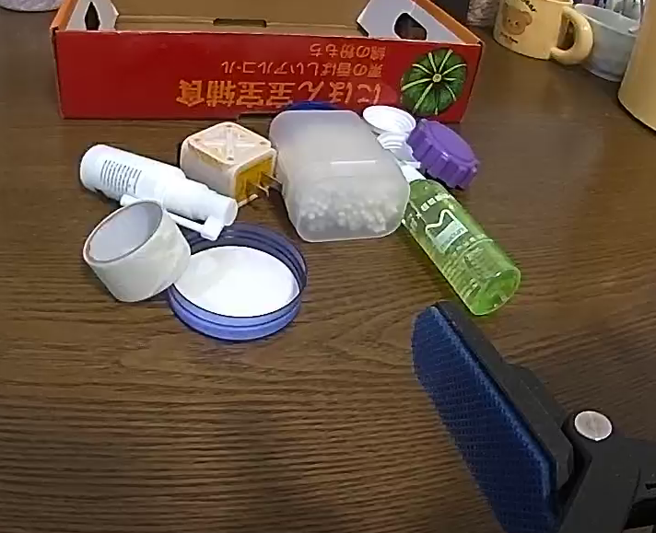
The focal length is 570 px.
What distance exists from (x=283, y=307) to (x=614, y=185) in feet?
1.037

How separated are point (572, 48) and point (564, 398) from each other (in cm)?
48.9

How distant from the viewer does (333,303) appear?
282mm

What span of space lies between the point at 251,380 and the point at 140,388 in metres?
0.047

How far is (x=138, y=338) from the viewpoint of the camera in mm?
242

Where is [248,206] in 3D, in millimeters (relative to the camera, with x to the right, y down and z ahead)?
(-46, -35, 327)

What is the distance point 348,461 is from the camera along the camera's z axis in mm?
218

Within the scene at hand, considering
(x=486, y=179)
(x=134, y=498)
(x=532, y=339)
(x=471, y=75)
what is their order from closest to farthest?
(x=134, y=498) → (x=532, y=339) → (x=486, y=179) → (x=471, y=75)

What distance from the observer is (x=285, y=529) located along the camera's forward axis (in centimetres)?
19.2

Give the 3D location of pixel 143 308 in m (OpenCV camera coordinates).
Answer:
(-0.084, 0.021, 0.255)

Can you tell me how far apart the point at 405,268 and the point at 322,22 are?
38.3 centimetres

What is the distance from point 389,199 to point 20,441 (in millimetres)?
216

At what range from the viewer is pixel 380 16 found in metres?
0.553

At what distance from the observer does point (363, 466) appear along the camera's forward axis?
21.8 cm

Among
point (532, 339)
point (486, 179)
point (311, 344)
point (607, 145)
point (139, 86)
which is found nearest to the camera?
point (311, 344)

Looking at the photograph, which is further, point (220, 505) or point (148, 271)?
point (148, 271)

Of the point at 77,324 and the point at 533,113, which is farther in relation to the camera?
the point at 533,113

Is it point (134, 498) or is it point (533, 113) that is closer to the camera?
point (134, 498)

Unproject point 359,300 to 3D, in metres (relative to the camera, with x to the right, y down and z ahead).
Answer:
(0.016, 0.017, 0.286)

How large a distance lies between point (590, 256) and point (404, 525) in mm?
223

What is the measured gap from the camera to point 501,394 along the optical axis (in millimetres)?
89

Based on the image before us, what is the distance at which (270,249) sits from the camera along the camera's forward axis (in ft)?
0.952

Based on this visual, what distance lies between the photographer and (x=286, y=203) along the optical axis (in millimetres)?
307
